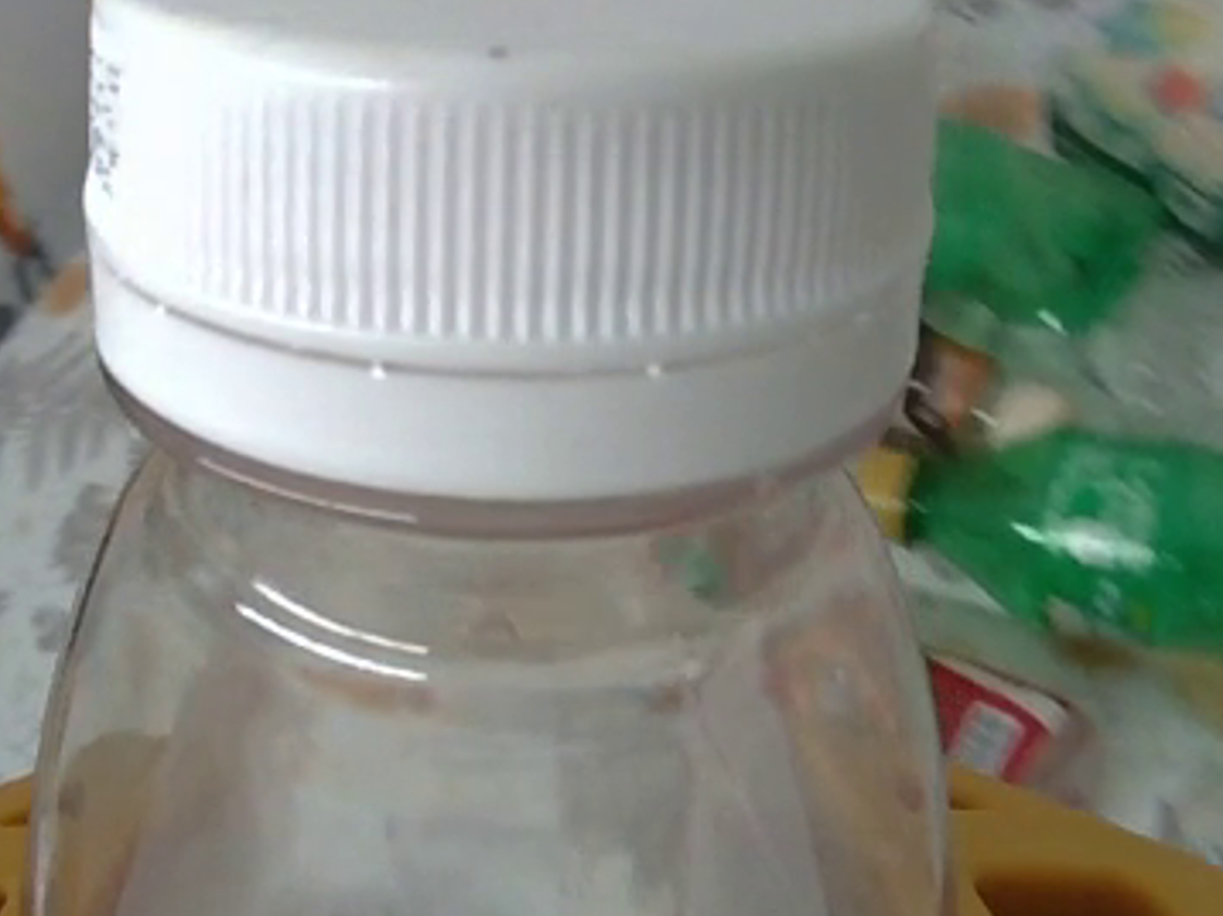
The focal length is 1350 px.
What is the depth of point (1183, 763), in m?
0.387
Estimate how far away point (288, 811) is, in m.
0.061
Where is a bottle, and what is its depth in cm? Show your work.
Position in the image: (1163, 541)
Edge pixels: (1141, 645), (1171, 438)
Apparent span = sqrt((1171 - 1141)**2 + (645 - 438)**2) = 209 px
Actual span ~ 5.9 cm
Depth = focal length * actual span / apparent span = 1350 * 5.9 / 209 = 38.1 cm
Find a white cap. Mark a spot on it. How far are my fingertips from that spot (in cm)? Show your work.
Where the fingertips would meet: pixel (479, 805), depth ~ 9.4 cm
White cap: pixel (486, 206), depth ~ 5.3 cm
Ahead = object depth - fingertip depth = 5.3 - 9.4 = -4.1 cm
Right of the fingertips ~ 0.0 cm
Down from the fingertips ~ -3.8 cm
Total distance = sqrt(ahead**2 + right**2 + down**2) = sqrt((-4.1)**2 + 0.0**2 + (-3.8)**2) = 5.6 cm
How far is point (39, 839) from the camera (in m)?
0.073
